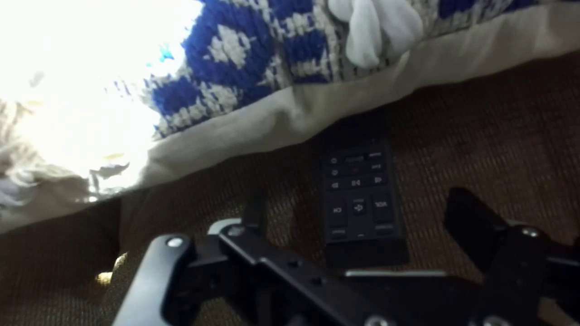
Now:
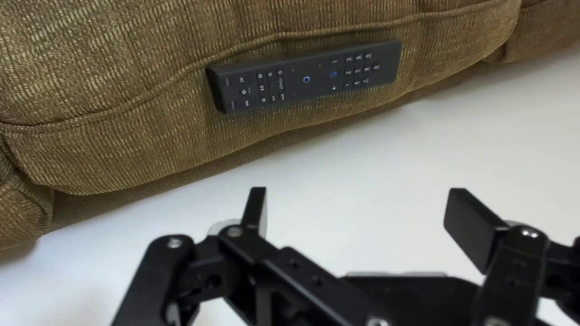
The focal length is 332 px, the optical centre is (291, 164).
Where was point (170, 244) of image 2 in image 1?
on the gripper
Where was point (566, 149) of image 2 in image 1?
out of view
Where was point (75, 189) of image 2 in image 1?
out of view
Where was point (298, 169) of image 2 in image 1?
out of view
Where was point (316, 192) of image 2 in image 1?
out of view
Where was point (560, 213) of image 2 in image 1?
out of view
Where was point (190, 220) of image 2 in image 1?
out of view
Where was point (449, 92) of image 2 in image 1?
out of view
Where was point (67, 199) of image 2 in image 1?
out of view
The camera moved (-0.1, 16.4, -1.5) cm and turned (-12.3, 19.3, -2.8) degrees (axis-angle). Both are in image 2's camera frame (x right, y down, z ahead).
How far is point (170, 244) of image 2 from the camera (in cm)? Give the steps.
Same point in image 1: it moves with the camera, so can't triangulate
Depth ≈ 10.4 cm
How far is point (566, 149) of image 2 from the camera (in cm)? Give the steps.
Same point in image 1: out of view, so can't triangulate
Depth ≈ 47.9 cm
